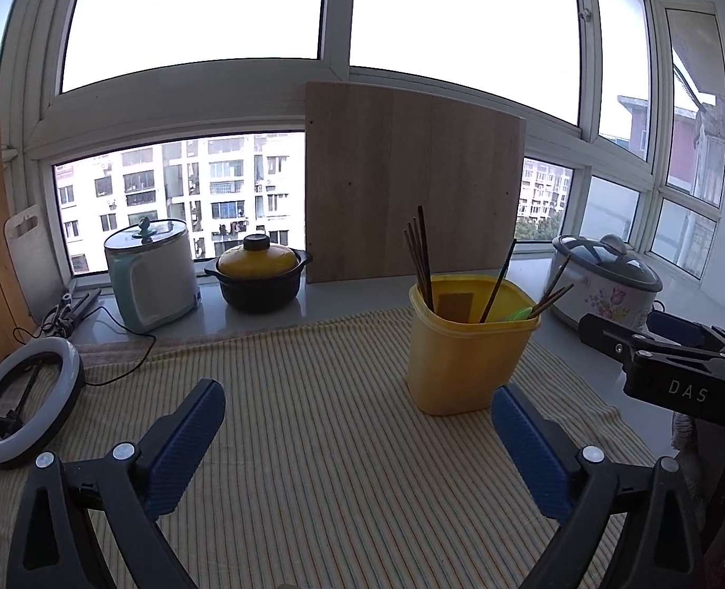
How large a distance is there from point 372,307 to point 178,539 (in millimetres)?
494

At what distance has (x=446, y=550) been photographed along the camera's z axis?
0.217m

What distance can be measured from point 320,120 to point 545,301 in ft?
1.619

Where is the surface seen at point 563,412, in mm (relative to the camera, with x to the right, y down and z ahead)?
(278, 163, 363)

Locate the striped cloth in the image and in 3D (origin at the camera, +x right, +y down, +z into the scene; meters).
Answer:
(328, 486), at (-0.033, 0.190, 0.279)

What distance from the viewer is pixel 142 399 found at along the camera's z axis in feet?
1.099

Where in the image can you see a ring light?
(26, 397)

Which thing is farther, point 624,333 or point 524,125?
point 524,125

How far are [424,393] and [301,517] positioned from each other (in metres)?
0.197

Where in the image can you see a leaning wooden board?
[407,187]

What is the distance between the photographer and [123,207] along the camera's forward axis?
0.563 metres

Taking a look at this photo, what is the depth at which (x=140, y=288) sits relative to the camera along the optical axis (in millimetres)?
423

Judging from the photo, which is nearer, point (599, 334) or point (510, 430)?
point (510, 430)

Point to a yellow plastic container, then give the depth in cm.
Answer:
[464,365], 32.3 cm

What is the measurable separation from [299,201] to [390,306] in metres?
0.318

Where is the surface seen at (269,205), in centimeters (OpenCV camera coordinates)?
(-20.8, -19.9, 68.6)

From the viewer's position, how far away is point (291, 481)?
279 mm

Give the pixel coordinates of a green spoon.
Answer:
[514,315]

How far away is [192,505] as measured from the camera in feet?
0.761

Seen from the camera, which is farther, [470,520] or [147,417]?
[147,417]

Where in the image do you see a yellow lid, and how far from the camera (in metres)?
[256,262], 0.528 metres

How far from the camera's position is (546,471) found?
6.5 centimetres

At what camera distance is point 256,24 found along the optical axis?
0.457m
